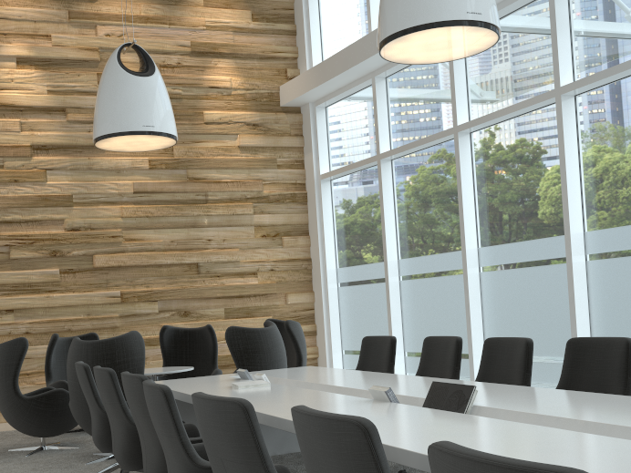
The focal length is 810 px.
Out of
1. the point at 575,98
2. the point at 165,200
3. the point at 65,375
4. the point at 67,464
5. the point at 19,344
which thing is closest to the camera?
the point at 67,464

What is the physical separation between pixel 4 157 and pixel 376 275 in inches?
206

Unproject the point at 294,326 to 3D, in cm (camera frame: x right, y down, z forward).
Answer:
(-22, 98, 874)

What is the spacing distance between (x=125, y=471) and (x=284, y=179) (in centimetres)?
705

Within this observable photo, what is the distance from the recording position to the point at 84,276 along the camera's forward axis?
35.9 feet

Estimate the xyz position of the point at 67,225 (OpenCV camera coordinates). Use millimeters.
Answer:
(-3378, -152, 10893)

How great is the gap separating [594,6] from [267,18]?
5.72 m

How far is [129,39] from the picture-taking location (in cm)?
1152

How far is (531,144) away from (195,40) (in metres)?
5.48

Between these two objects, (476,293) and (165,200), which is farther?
(165,200)

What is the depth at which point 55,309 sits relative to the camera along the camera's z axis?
10.7 m

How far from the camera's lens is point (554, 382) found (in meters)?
8.32

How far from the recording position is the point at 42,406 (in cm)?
741

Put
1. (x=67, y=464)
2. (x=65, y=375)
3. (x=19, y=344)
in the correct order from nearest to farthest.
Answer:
(x=67, y=464) < (x=19, y=344) < (x=65, y=375)

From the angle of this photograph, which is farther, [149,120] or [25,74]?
[25,74]

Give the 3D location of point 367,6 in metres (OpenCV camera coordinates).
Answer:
(0.68, -3.01, 11.02)

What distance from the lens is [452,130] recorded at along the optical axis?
9509 mm

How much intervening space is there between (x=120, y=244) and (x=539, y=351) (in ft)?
19.0

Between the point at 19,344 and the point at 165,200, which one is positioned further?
the point at 165,200

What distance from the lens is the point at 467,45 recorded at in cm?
611

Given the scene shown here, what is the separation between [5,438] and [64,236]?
3.09m

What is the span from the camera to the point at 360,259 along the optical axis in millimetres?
11533

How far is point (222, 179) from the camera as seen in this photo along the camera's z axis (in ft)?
38.9
